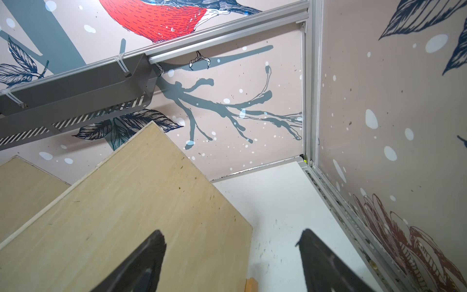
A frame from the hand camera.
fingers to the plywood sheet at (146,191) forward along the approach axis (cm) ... 10.7
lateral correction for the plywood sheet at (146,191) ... left
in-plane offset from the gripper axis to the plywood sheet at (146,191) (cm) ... 11.6 left; 6.2 down
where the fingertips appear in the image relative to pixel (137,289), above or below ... above
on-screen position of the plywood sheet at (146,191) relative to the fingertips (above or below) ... above
